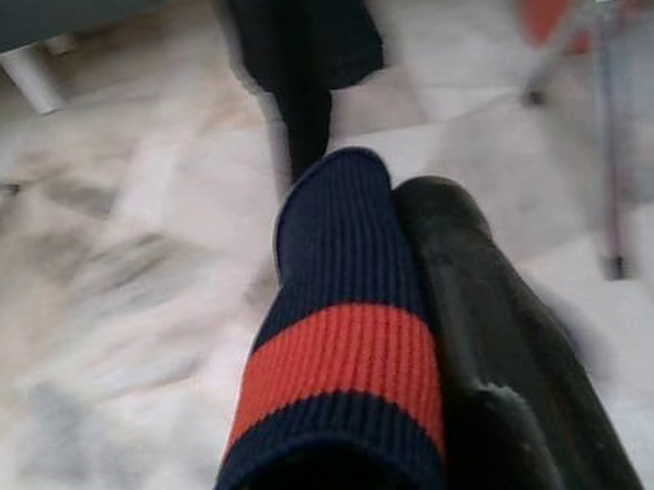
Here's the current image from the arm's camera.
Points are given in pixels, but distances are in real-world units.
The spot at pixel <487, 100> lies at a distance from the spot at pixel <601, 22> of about 35.7 centimeters.
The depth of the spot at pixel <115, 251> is 106.4 centimeters.
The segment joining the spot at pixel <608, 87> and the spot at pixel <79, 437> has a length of 89.4 centimeters.
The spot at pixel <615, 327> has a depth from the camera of 81.6 centimeters.
